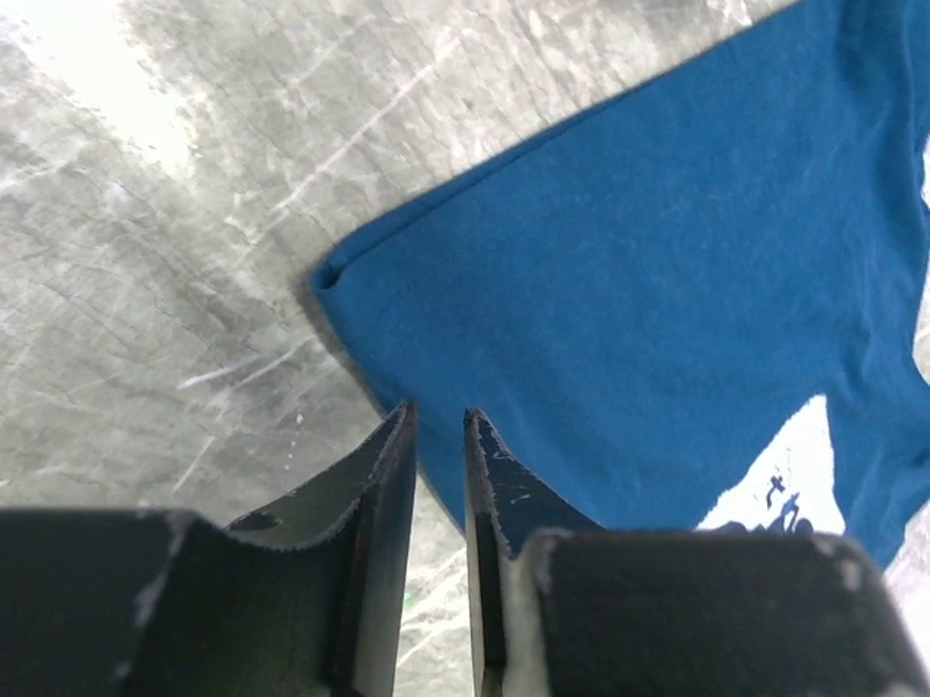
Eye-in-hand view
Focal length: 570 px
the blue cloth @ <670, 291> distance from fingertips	18 centimetres
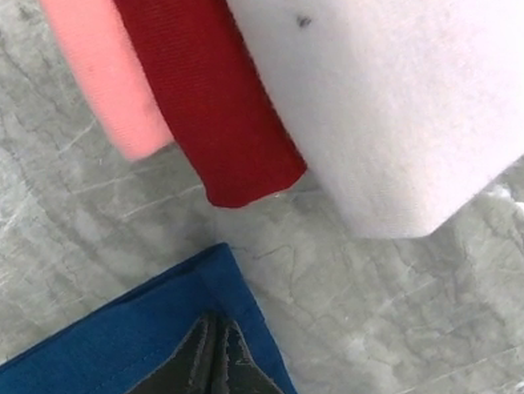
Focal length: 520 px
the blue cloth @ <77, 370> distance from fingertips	4 centimetres
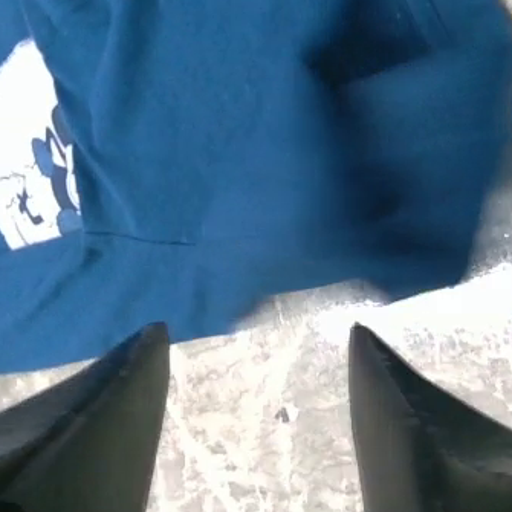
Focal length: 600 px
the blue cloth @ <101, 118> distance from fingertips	20 centimetres
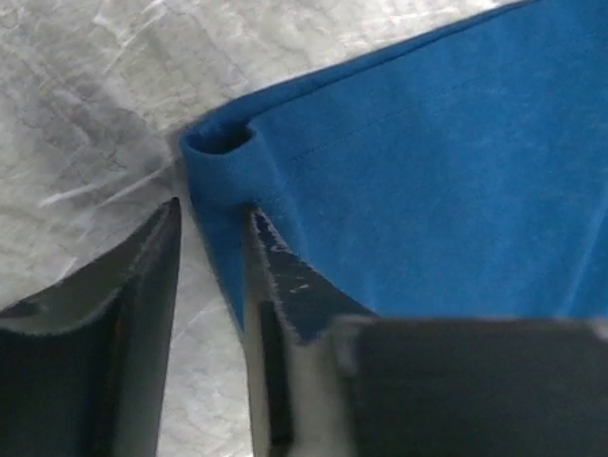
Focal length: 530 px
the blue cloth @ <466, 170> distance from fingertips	11 centimetres
